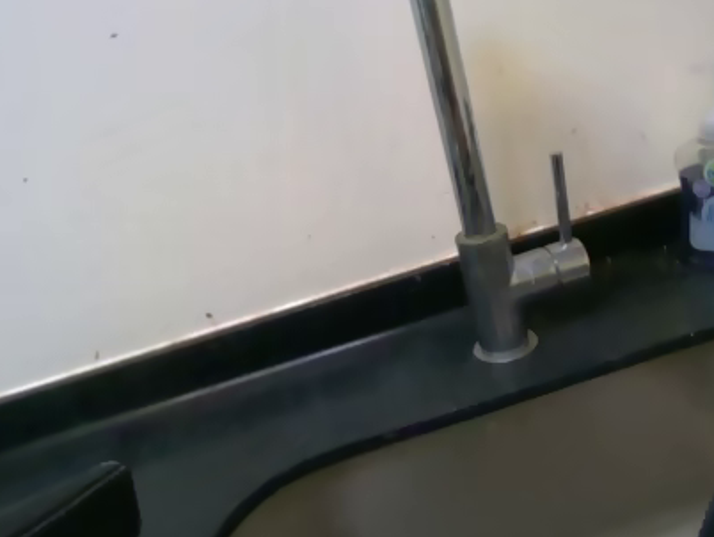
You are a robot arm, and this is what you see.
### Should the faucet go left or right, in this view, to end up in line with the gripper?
left

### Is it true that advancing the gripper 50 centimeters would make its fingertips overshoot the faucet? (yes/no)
yes

